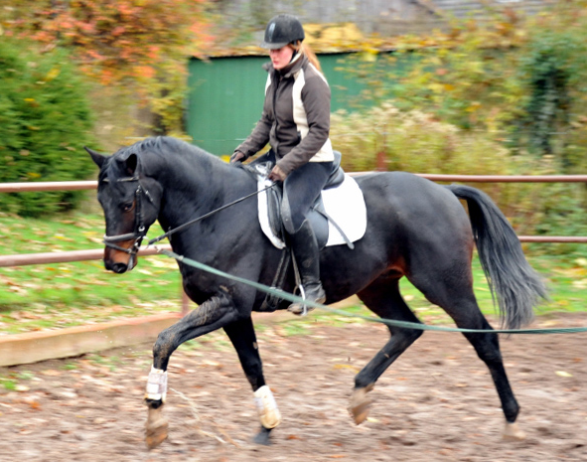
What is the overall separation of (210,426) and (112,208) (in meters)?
2.09

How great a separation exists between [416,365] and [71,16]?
10.6 m

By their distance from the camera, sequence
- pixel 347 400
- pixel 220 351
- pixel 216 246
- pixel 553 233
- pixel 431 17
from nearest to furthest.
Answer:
pixel 216 246 < pixel 347 400 < pixel 220 351 < pixel 553 233 < pixel 431 17

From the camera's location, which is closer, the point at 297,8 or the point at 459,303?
the point at 459,303

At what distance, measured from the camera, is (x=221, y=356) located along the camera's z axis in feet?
44.6

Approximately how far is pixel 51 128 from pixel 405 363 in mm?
8200

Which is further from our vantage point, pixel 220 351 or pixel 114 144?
pixel 114 144

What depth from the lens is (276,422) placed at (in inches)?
386

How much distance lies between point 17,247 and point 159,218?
7.48 metres

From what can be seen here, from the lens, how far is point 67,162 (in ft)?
66.3

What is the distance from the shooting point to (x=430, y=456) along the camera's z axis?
9.26 metres

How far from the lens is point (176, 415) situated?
1068 cm

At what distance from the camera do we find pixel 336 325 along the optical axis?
624 inches

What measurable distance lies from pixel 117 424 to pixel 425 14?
27.0 metres

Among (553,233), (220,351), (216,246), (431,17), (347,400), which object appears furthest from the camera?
(431,17)

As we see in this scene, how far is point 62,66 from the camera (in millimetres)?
20876

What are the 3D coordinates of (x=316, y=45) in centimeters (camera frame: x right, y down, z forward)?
(53, -433, 3572)

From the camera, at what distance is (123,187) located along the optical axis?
8.86 metres

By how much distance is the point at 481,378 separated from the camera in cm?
1253

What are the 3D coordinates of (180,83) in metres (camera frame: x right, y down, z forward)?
(-2.38, -3.09, 32.27)

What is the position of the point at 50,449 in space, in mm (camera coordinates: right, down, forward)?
(-1449, 1301, 9137)

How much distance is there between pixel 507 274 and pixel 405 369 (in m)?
2.34

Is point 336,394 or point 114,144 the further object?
point 114,144
